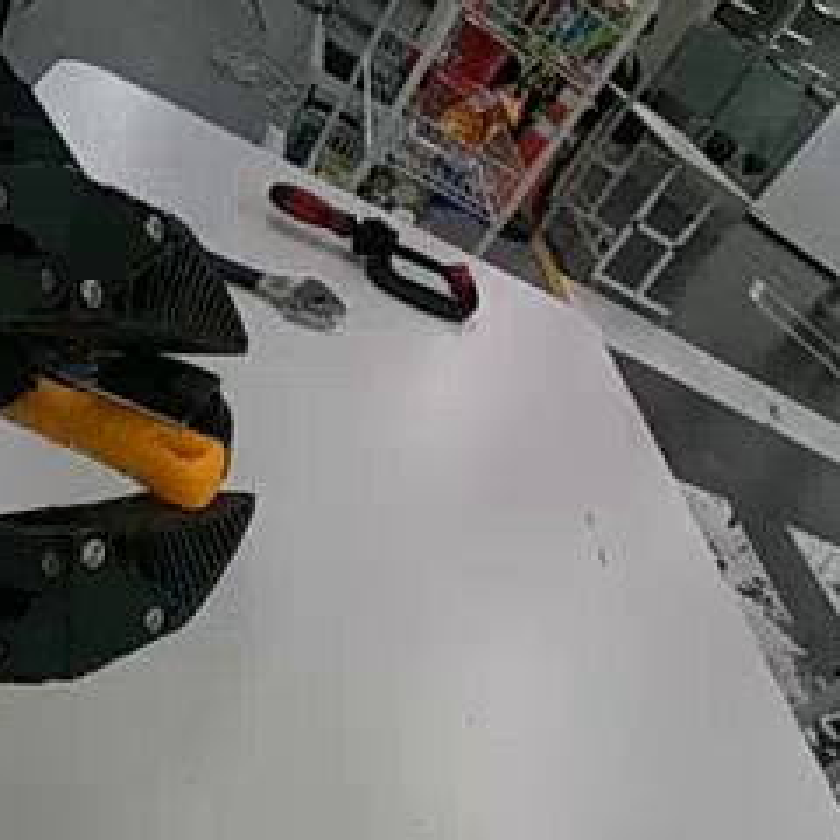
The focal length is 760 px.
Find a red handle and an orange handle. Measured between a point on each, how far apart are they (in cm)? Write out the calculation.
Red handle: at (302, 204), depth: about 63.3 cm
Orange handle: at (173, 460), depth: about 17.1 cm
Offset across the image: about 20.4 cm
Depth offset = 63.3 - 17.1 = 46.2 cm
Straight-line distance = sqrt(offset across the image^2 + depth offset^2) = sqrt(20.4^2 + 46.2^2) = 50.5 cm
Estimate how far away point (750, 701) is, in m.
0.51
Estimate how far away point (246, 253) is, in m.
0.58
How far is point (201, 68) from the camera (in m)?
2.95
